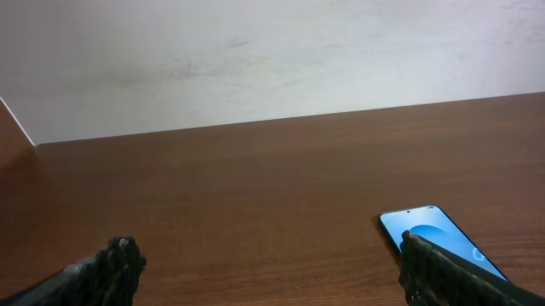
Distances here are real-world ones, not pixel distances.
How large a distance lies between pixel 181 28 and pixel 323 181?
15.69 inches

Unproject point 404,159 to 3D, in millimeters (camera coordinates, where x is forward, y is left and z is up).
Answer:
(440, -209, -9)

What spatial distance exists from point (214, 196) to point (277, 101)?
28.6 centimetres

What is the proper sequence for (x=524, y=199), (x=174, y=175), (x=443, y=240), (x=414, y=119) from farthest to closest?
(x=414, y=119)
(x=174, y=175)
(x=524, y=199)
(x=443, y=240)

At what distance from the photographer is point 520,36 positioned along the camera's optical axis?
54.8 centimetres

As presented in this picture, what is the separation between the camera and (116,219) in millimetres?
385

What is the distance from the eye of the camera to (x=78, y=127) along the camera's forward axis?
2.067 ft

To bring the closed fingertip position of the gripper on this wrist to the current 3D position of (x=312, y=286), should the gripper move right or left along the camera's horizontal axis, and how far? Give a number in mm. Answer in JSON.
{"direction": "right", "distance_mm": 39}

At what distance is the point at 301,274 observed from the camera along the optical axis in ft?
0.918

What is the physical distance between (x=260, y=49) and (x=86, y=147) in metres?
0.438

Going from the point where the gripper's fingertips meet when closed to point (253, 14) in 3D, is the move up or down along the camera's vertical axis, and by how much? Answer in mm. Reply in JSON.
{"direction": "up", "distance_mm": 299}

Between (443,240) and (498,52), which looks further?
(498,52)

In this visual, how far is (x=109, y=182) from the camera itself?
18.58 inches

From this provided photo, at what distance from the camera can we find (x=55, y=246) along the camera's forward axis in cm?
35.2

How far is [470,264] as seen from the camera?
6.9 centimetres

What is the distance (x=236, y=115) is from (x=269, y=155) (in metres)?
0.174

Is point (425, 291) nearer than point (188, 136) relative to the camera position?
Yes

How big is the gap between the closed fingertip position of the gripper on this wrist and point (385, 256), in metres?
0.238

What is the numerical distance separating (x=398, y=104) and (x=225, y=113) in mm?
388

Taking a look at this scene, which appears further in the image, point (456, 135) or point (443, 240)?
point (456, 135)

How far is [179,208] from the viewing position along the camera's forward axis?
0.391 m

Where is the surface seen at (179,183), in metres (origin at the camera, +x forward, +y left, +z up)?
(0.447, 0.152, -0.048)

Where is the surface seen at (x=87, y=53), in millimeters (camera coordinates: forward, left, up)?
(550, 374, 202)

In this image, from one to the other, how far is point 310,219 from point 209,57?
394 mm

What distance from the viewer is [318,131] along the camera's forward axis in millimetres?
555

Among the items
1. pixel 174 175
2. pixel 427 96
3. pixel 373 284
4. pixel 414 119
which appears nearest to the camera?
pixel 373 284

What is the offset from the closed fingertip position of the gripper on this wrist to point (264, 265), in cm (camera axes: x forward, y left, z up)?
(19.8, 0.8, -8.6)
